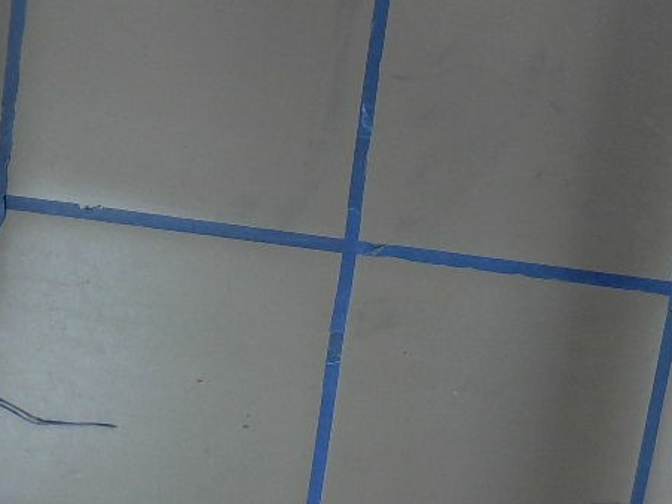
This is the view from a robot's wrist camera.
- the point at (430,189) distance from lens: 491 mm.
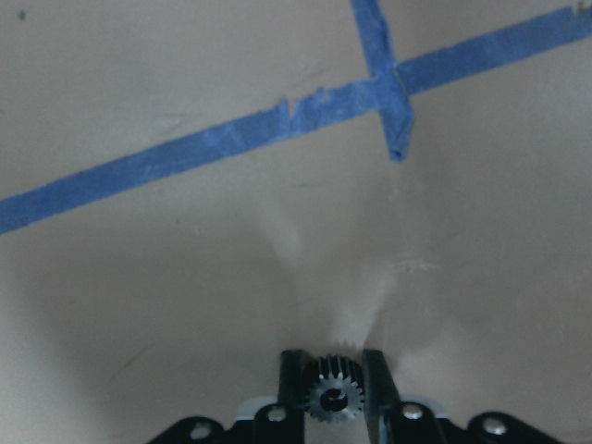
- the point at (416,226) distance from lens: 140 mm.
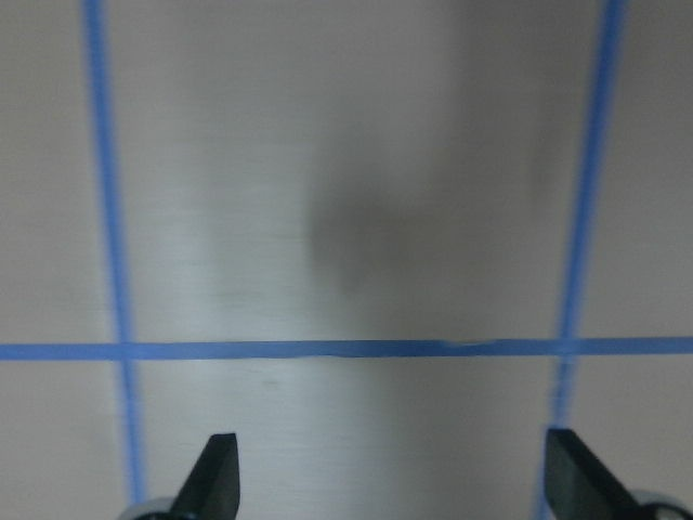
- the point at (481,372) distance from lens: 280 mm.
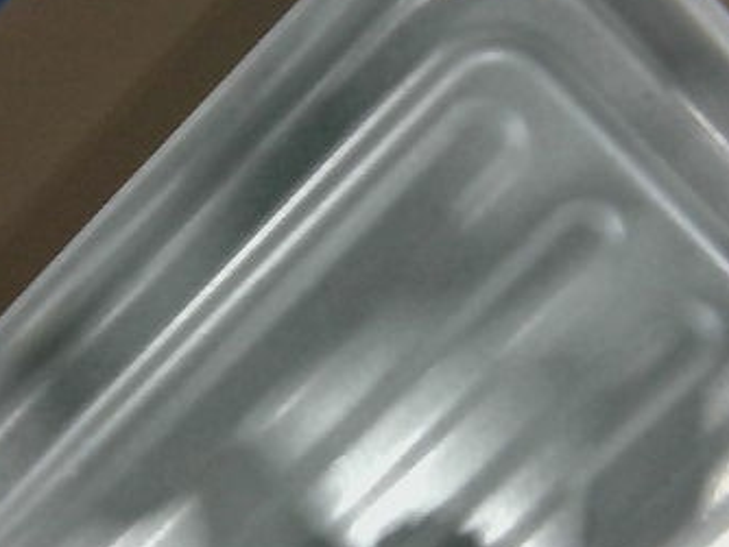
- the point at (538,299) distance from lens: 144 mm.
